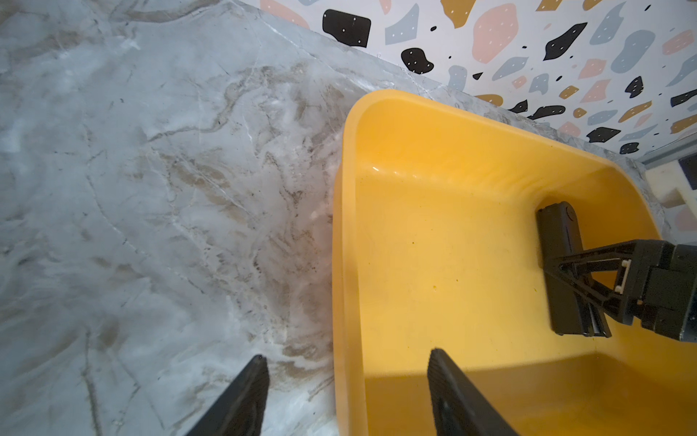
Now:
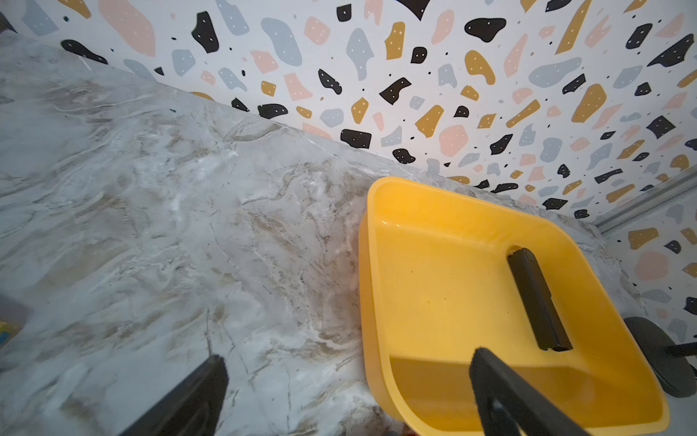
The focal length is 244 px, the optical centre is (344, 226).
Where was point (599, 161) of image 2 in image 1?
[690, 72]
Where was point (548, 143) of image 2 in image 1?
[633, 40]
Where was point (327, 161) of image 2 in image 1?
[301, 65]
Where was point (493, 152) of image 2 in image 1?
[549, 55]
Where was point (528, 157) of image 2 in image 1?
[594, 65]
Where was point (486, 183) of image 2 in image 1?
[524, 106]
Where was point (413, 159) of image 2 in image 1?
[430, 67]
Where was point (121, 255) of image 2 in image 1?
out of view
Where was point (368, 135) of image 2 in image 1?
[366, 22]
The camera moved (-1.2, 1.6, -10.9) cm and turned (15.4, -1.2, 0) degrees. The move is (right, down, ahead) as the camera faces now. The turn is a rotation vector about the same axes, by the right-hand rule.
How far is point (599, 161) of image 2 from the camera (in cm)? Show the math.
Match in image 1: (690, 72)
Lens distortion: small, but non-square pixels can throw off triangulation
Estimated depth ≈ 48.2 cm
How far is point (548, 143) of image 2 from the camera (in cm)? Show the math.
Match in image 1: (633, 40)
Lens distortion: small, but non-square pixels can throw off triangulation
Estimated depth ≈ 45.1 cm
